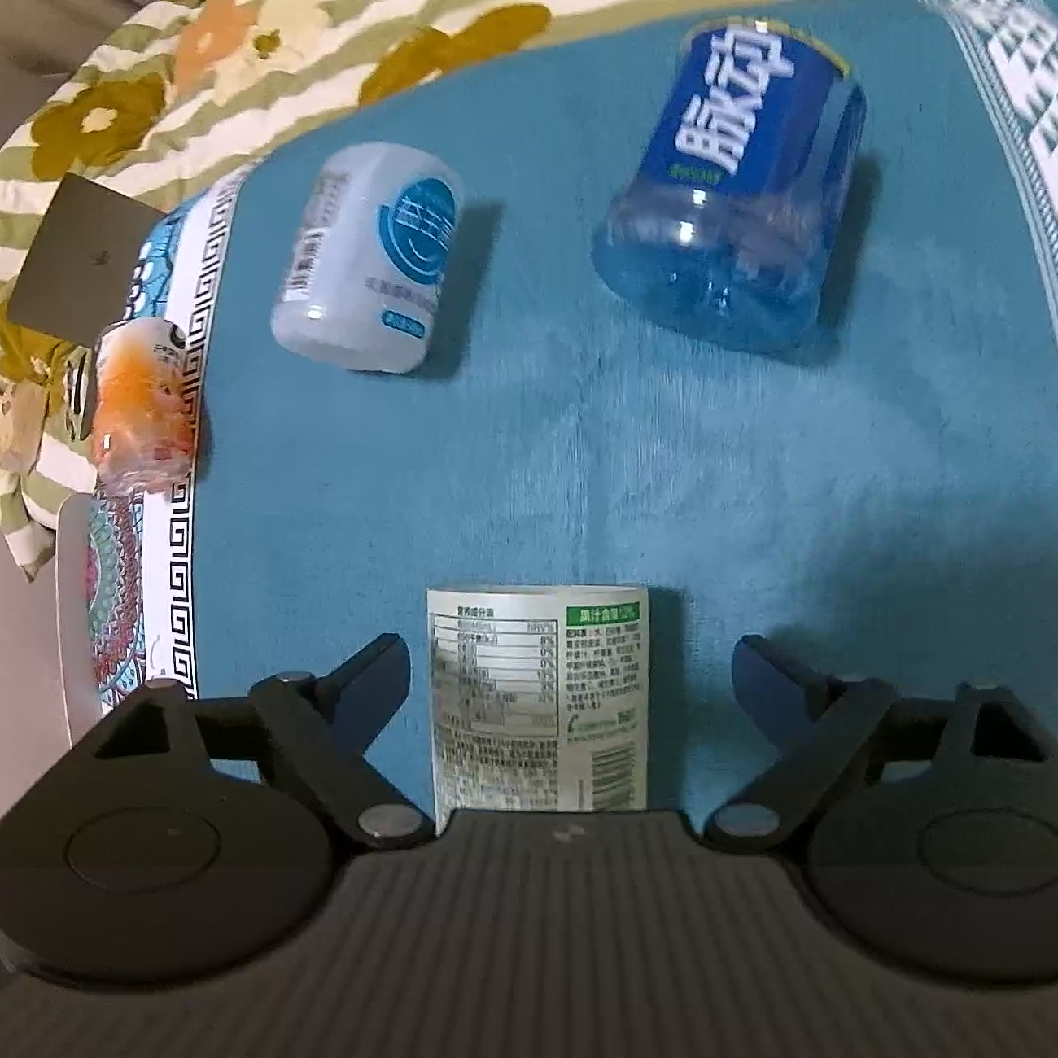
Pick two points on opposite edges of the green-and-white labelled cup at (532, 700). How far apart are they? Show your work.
Real size ≈ 5.7 cm
Edge pixels: (431, 704), (649, 697)
Size in the image = √((649 − 431)² + (704 − 697)²) = 218 px
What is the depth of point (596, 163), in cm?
20.7
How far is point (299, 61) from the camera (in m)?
0.60
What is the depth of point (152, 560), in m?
0.30
